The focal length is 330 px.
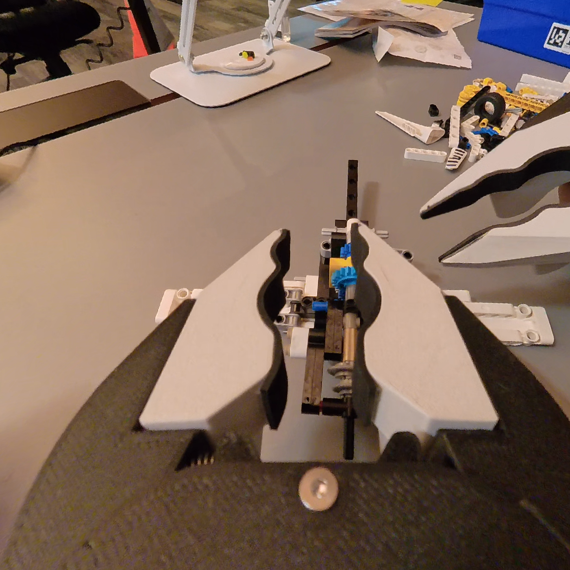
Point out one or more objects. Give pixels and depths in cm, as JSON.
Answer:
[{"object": "white stand", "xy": [238, 66], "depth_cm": 44.5}, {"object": "small building-brick assembly", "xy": [331, 331], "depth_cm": 15.6}, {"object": "black holed beam", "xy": [353, 188], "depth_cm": 24.6}, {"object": "grey table", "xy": [146, 213], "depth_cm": 28.7}]

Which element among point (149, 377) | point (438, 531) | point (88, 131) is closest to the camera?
point (438, 531)

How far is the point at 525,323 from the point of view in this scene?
18.4 cm

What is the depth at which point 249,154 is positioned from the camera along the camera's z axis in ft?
1.082

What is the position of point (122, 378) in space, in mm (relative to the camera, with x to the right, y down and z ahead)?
(-34, 20, 78)

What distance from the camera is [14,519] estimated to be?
6.54 inches

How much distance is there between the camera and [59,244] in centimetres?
27.4

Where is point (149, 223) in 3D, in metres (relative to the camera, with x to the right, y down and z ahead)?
(-0.108, -0.051, 0.279)

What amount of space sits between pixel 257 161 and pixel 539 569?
1.075ft

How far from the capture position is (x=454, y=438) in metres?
0.060

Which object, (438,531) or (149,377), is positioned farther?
(149,377)

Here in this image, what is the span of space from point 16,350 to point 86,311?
40mm

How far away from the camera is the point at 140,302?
231 mm

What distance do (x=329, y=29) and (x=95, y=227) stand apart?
48.1 cm

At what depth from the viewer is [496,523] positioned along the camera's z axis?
45 millimetres

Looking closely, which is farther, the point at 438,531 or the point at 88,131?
the point at 88,131

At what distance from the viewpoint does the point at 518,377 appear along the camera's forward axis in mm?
68

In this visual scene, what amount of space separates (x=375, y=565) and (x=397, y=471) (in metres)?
0.012
